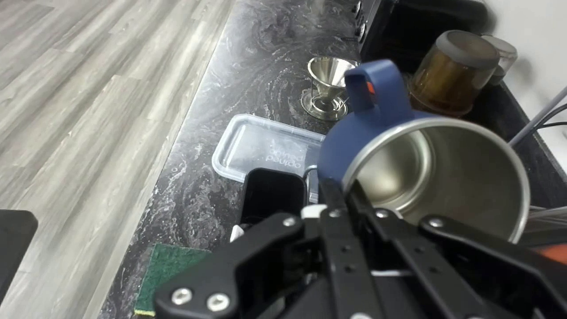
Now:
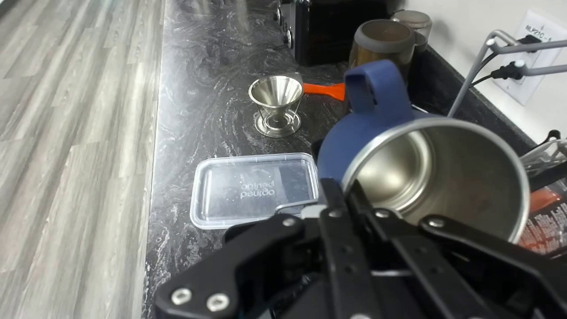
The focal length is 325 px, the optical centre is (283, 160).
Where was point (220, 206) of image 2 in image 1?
[244, 161]
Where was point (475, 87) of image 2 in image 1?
[541, 133]
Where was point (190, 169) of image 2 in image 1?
[226, 117]
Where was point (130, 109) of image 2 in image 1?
[178, 60]
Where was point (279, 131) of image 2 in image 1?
[322, 113]
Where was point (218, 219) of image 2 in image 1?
[237, 171]
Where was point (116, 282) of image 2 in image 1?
[111, 213]
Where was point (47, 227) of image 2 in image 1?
[66, 140]
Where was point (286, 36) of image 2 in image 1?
[359, 29]
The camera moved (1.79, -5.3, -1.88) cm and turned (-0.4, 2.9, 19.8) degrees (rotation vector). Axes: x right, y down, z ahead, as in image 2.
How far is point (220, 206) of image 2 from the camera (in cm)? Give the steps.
In image 1: (244, 161)
Lens distortion: small
Without the rotation = (244, 161) rotated by (0.4, -2.9, -19.8) degrees = (230, 175)
Disparity in y = 175 - 206 = -31 px
Pixels from centre = 175 - 160 = 15 px
Depth = (focal length * move down - pixels from centre * move ahead) / disparity = (325 * (-5.3) - 15 * (-1.88)) / (-31) = (-1722.5 - (-28.2)) / (-31) = -1694.3 / (-31) = 54.7 cm
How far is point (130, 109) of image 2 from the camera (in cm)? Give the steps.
In image 1: (178, 60)
Lens distortion: small
Without the rotation = (178, 60) rotated by (0.4, -2.9, -19.8) degrees = (131, 101)
Disparity in y = 101 - 109 = -8 px, too small to triangulate
Estimated depth: about 219.5 cm
